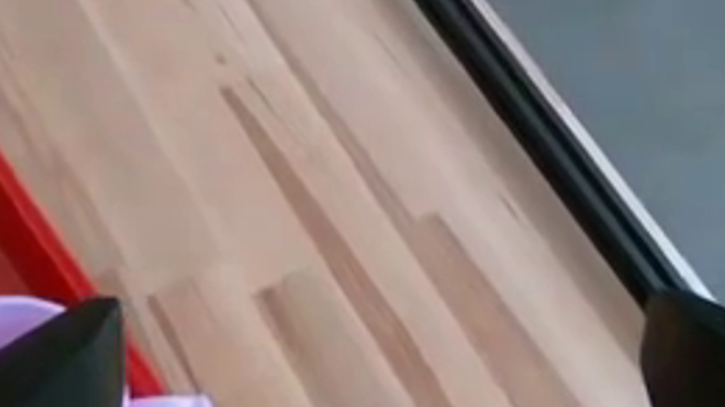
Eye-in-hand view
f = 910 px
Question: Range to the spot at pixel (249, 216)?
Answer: Depth: 46.2 cm.

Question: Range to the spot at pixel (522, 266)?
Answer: Depth: 48.8 cm.

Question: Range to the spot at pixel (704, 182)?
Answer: Depth: 163.9 cm.

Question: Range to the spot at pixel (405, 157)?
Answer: Depth: 50.0 cm.

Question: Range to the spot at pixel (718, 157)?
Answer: Depth: 167.3 cm.

